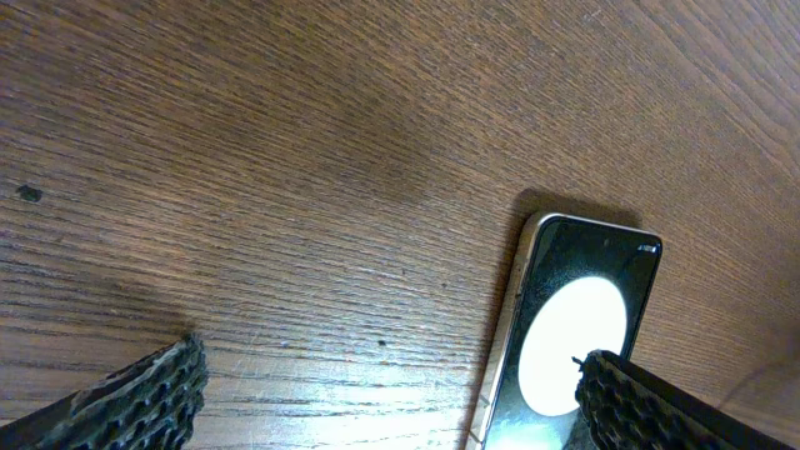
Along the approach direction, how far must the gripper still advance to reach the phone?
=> Approximately 5.5 cm.
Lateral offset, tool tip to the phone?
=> Approximately 6.7 cm right.
